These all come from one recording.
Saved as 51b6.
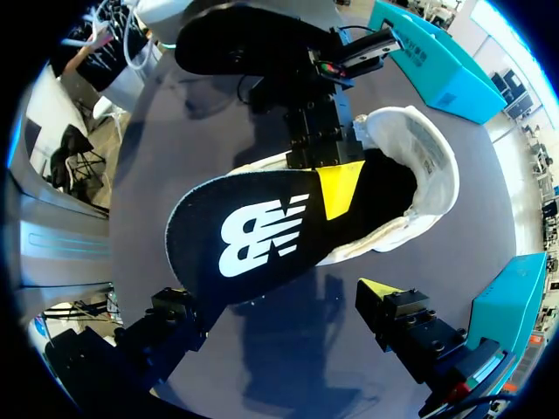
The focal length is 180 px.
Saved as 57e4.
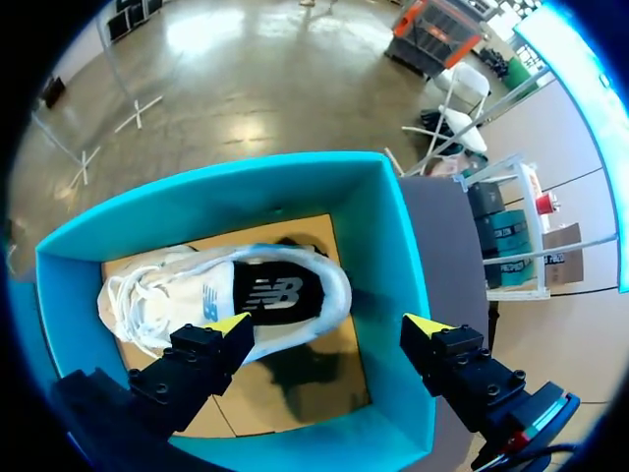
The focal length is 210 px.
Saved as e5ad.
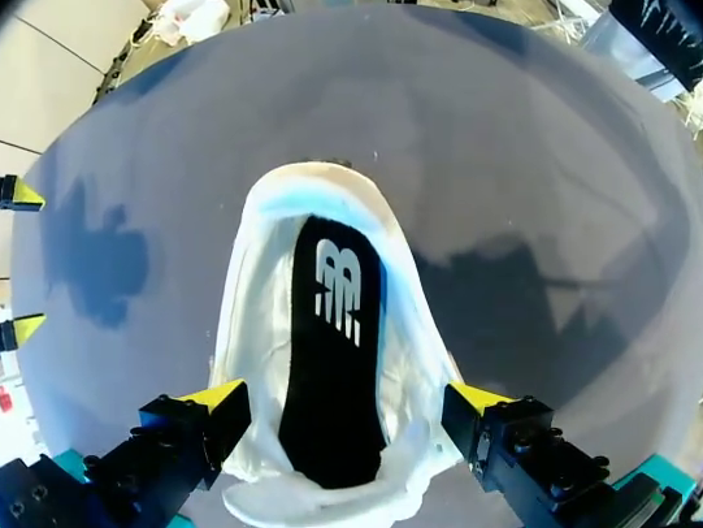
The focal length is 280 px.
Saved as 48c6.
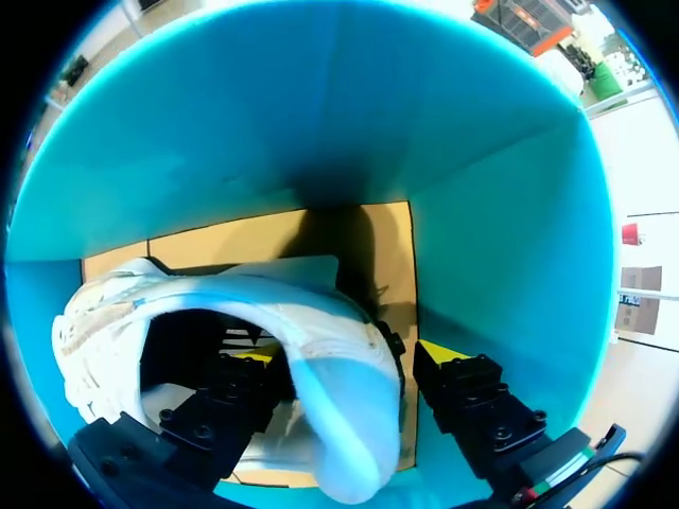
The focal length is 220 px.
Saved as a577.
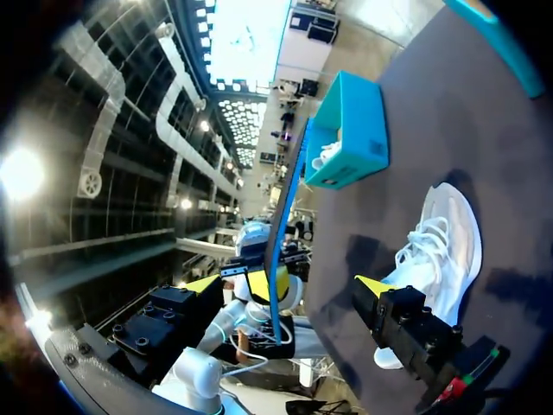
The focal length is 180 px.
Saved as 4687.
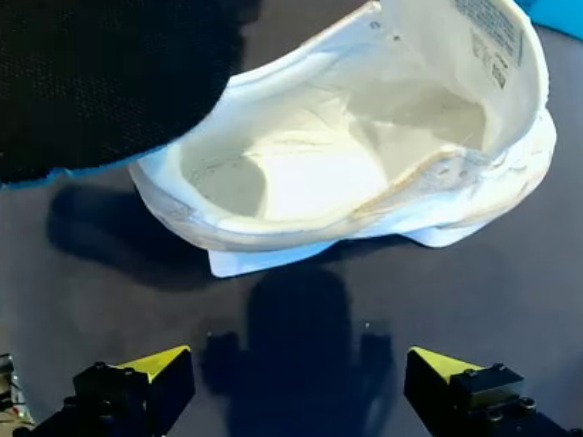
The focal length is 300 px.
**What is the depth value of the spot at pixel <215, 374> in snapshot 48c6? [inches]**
2.5 inches

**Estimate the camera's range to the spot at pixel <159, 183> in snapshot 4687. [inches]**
3.6 inches

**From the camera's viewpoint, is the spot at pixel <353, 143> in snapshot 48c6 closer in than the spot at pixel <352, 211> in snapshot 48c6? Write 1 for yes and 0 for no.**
1

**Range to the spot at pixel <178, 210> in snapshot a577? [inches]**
222.4 inches

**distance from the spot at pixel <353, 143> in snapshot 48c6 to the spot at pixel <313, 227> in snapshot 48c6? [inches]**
3.5 inches

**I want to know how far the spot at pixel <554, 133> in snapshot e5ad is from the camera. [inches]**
7.5 inches

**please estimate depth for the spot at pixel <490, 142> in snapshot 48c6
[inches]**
2.4 inches

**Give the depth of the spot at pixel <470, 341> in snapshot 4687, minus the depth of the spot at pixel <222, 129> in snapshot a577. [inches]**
-255.0 inches

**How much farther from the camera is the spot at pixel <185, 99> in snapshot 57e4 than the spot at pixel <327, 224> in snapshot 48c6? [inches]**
32.4 inches

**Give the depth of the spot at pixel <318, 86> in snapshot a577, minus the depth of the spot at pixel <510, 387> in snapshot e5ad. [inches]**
172.7 inches

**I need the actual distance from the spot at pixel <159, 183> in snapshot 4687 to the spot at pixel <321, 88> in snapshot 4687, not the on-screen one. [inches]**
4.1 inches

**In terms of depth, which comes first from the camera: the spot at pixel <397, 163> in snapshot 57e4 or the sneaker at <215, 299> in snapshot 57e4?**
the sneaker at <215, 299> in snapshot 57e4

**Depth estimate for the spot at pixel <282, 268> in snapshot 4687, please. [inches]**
7.8 inches

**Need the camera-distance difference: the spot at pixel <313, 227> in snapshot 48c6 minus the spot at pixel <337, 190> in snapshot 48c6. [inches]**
1.3 inches

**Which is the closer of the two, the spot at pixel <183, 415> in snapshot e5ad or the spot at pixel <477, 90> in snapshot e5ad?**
the spot at pixel <183, 415> in snapshot e5ad

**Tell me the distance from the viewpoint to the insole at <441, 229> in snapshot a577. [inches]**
6.8 inches

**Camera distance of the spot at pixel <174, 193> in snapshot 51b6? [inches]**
8.5 inches

